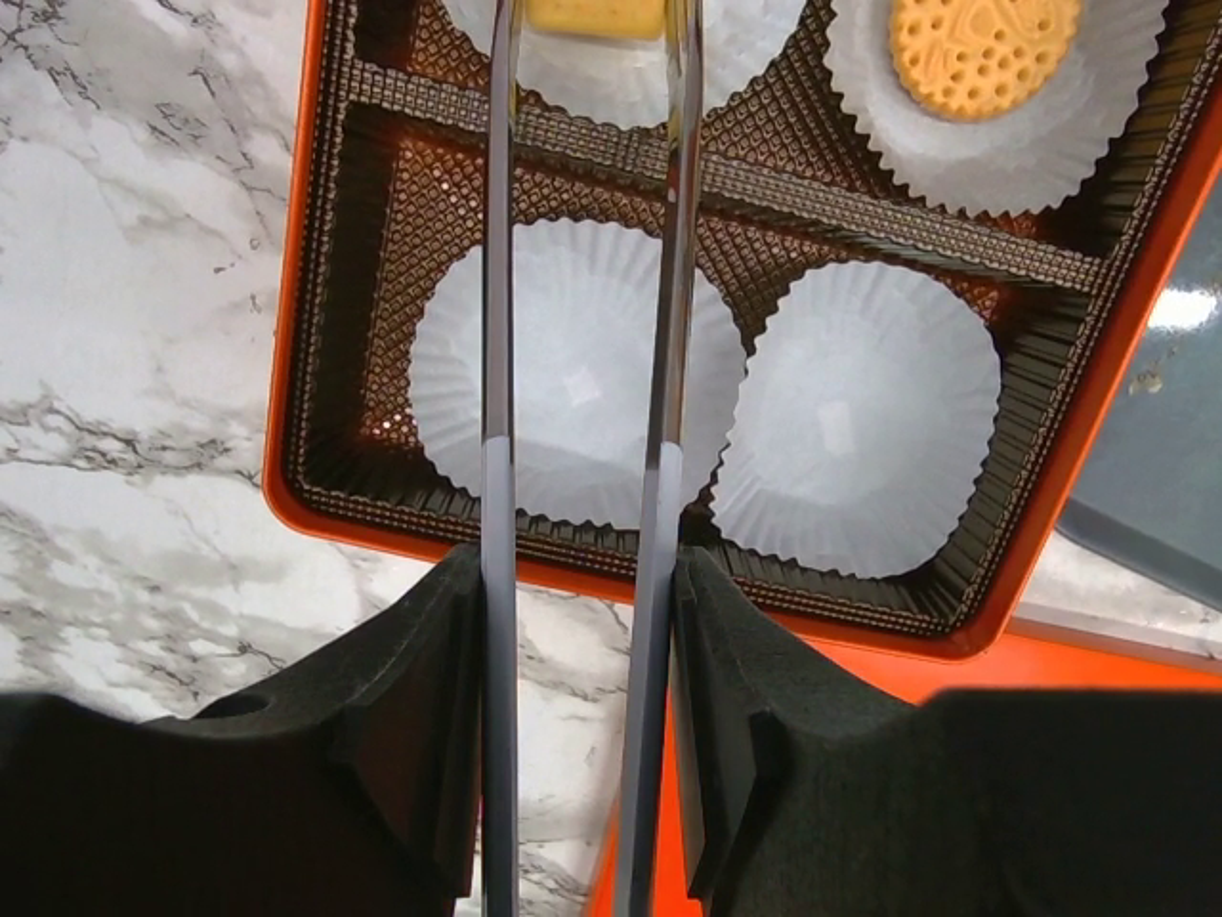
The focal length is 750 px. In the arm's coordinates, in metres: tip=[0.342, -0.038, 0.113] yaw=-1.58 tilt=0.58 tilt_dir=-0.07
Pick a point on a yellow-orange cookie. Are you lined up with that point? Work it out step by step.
Yellow-orange cookie: pixel (974, 58)
Spot straight below the gripper: (583, 445)
Gap right in the image ≈ 0.103 m
Gap up in the image ≈ 0.107 m
Image right, in the arm's axes = (cos(yaw), sin(yaw)) = (cos(-1.58), sin(-1.58)) = (-0.009, -1.000)
Image up, in the arm's axes = (-sin(yaw), cos(yaw)) = (1.000, -0.009)
Move = gap right * image right + gap up * image up = 0.103 * (-0.009, -1.000) + 0.107 * (1.000, -0.009) = (0.106, -0.104) m
Target = tip + move = (0.342, -0.038) + (0.106, -0.104) = (0.448, -0.142) m
Distance to move = sqrt(0.106^2 + (-0.104)^2) = 0.148 m
Lined up (within 0.02 m)? 0.148 >= 0.02, so no
